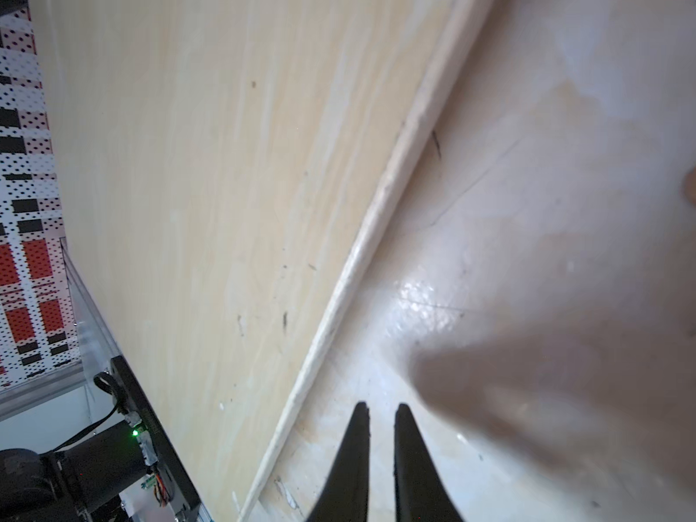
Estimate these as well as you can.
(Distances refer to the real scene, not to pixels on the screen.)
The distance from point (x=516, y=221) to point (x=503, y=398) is 50 millimeters.
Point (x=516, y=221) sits 71 millimeters from the camera.
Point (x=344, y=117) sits 75 millimeters from the camera.
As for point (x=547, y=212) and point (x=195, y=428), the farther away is point (x=195, y=428).
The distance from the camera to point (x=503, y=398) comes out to 84 millimeters.
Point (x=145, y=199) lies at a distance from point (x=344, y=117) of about 168 millimeters.
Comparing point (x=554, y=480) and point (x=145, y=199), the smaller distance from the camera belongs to point (x=554, y=480).
